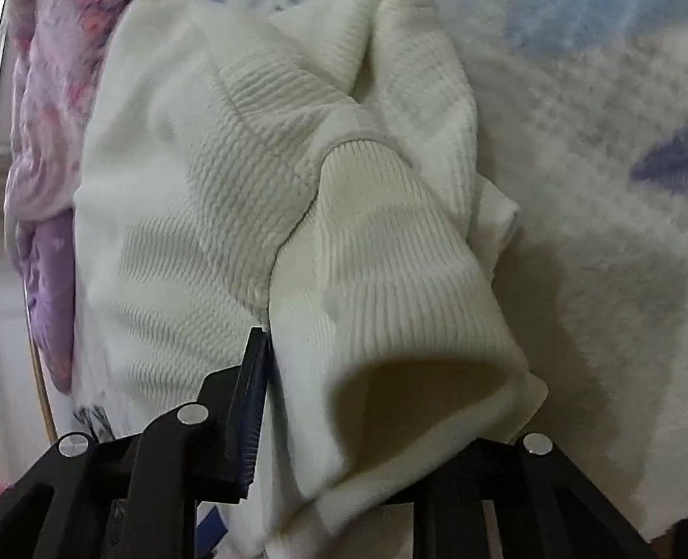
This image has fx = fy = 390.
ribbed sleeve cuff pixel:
column 397, row 288
